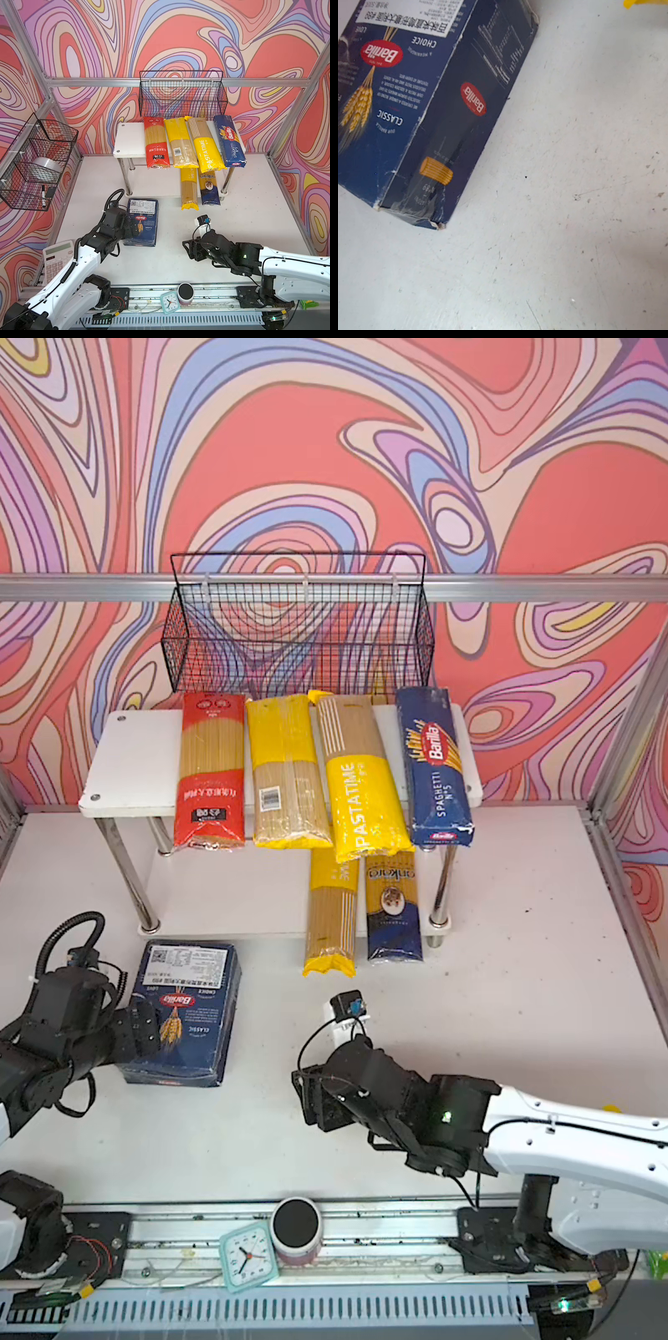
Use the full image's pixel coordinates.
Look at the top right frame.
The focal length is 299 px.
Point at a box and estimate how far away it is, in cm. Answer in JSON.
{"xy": [414, 83], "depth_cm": 21.3}
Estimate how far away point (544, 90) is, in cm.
25.6
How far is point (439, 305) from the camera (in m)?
0.237
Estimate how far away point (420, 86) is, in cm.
21.0
